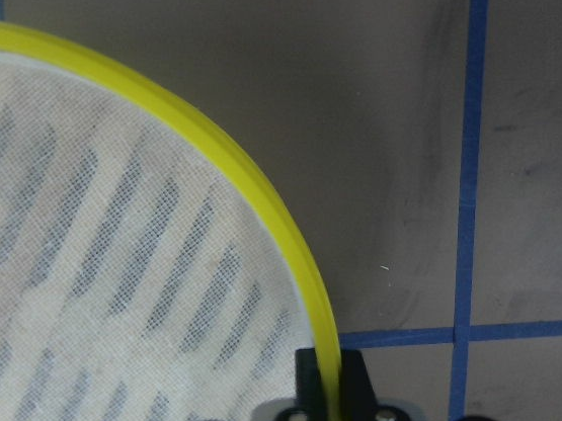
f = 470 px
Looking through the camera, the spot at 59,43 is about 140 millimeters away.
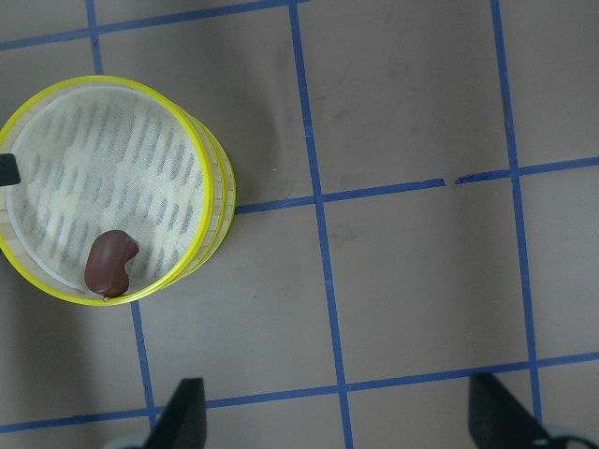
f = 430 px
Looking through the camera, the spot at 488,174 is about 517 millimeters away.
